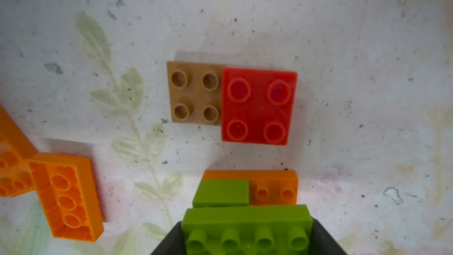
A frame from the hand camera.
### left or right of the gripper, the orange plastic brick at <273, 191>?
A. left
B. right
B. right

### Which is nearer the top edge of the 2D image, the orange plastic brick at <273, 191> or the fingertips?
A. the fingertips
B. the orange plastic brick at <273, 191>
B. the orange plastic brick at <273, 191>

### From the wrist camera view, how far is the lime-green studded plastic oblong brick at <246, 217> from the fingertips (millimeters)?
14 millimeters

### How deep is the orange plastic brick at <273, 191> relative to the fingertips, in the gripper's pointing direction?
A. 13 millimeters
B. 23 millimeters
B. 23 millimeters

